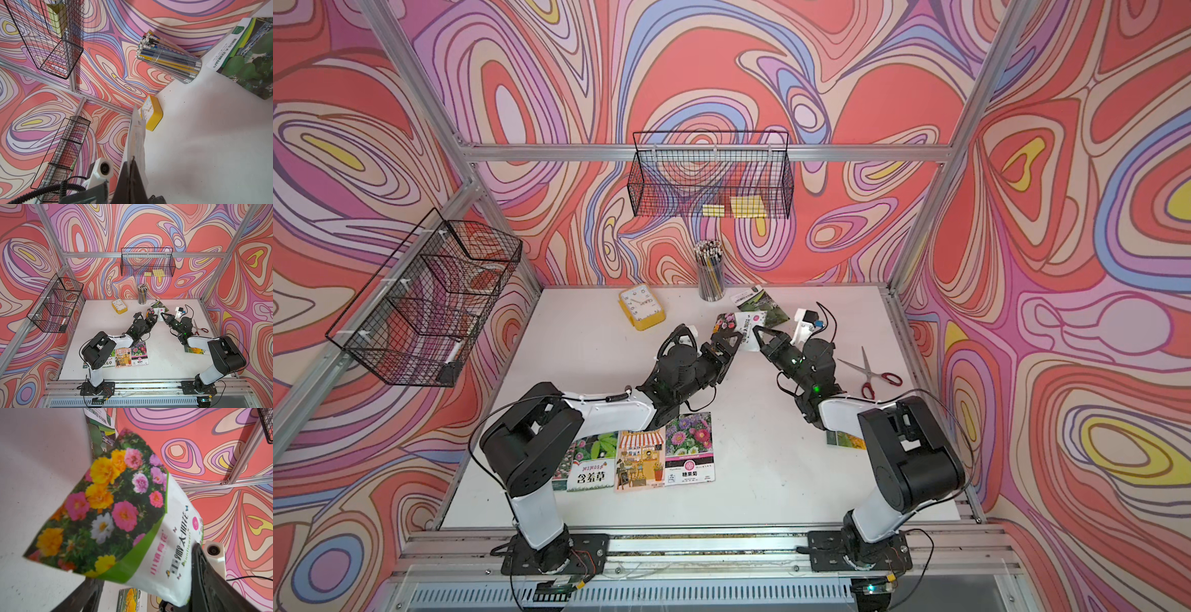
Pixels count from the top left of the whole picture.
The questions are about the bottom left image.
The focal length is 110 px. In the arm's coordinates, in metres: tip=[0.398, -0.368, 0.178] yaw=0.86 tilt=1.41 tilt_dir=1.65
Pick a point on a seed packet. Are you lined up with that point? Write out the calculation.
Seed packet: pixel (112, 506)
Spot straight below the gripper: (16, 566)
Offset right in the picture: about -0.038 m (as if seen from straight overhead; perspective puts the point's pixel right of the landing spot)
Offset up in the picture: about 0.044 m
Picture right, in the arm's axes = (cos(yaw), sin(yaw)) = (cos(0.86), sin(0.86)) = (0.652, 0.758)
Picture up, in the arm's axes = (-sin(yaw), cos(yaw)) = (-0.758, 0.652)
Move = offset right * picture right + offset up * picture up = -0.038 * (0.652, 0.758) + 0.044 * (-0.758, 0.652) = (-0.058, 0.000) m
Target = tip + move = (0.398, -0.368) + (-0.058, 0.000) = (0.340, -0.368) m
Length of the move = sqrt((-0.058)^2 + 0.000^2) = 0.058 m
Lined up (within 0.02 m)? 0.058 >= 0.02, so no
